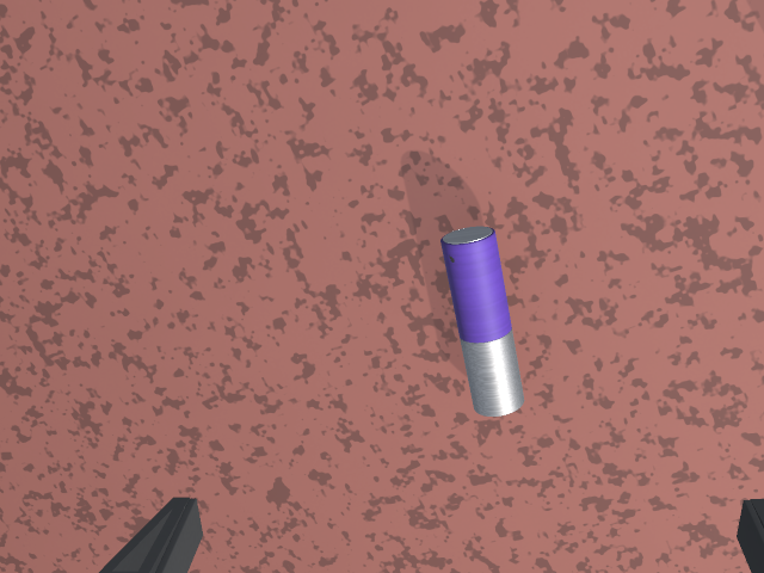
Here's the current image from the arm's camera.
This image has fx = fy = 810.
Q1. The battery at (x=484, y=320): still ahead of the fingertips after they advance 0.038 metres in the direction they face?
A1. yes

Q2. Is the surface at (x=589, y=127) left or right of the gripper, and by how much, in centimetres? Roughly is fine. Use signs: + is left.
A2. -3

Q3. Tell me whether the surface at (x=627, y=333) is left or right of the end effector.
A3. right

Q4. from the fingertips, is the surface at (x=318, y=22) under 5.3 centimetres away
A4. no

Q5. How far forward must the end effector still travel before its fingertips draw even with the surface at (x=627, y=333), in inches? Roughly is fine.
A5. 3

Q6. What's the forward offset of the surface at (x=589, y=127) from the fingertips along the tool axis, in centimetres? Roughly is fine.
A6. 8

